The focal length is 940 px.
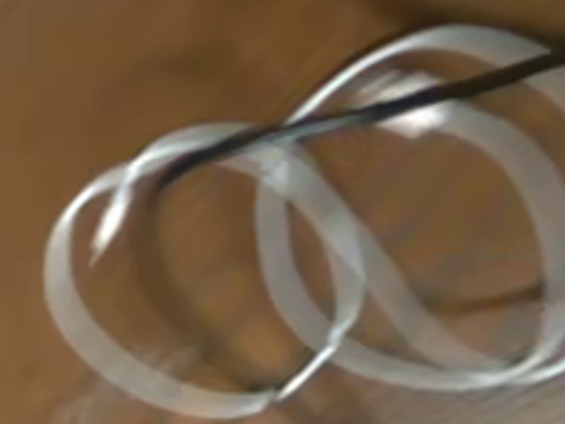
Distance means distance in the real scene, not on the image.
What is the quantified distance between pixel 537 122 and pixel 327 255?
0.083m

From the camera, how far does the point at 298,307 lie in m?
0.331

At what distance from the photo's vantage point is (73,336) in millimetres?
381

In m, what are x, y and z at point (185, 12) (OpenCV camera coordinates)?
(-0.035, -0.071, 0.328)

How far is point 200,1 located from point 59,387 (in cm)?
17.4

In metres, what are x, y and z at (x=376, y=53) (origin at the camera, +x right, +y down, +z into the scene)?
(0.029, -0.051, 0.300)

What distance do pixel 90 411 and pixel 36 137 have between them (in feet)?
0.374

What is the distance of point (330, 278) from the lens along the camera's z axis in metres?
0.324

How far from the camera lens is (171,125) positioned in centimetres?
34.0

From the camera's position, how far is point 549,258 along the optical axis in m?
0.290

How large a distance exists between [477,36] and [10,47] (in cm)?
18.8

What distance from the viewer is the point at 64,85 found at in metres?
0.359

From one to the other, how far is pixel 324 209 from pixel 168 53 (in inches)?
3.15

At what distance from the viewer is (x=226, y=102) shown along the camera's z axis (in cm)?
32.8

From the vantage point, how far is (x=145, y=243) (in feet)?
1.167

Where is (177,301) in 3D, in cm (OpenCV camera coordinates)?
(-4.0, 3.3, 35.4)

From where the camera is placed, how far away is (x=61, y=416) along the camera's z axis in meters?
0.393

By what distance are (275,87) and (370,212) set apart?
52 millimetres
